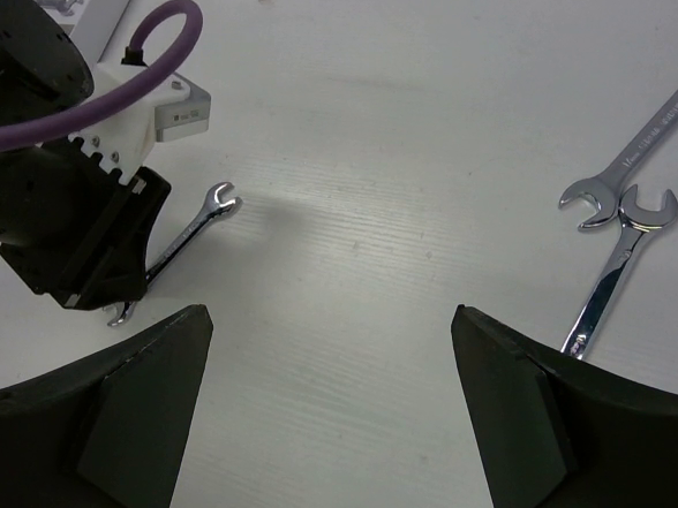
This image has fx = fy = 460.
How much extra distance from the camera does the point at 287,39 have compared with the point at 601,414 (metres)? Tell me briefly.
Estimated 0.339 m.
Out of the point at 476,485 and the point at 514,20, which one is the farther away? Tell me briefly.
Probably the point at 514,20.
What's the depth to the point at 270,136 (metres)? Tell me briefly.
It's roughly 0.376 m from the lens.
Please compute the straight-line distance between the point at 287,39 and the point at 476,485. Measure in metres. Tell me briefly.
roughly 0.378 m
How far into the scene is the point at 373,151, counting from the camera (metres)? Tell me briefly.
It's 0.349 m away.
Let me know whether the point at 171,213 is farther from the camera than 0.9 m.
no
Compute the norm of the vector from the point at 373,151 to the point at 270,136. Measure in metres. Tell me briefly.
Somewhere around 0.089 m.
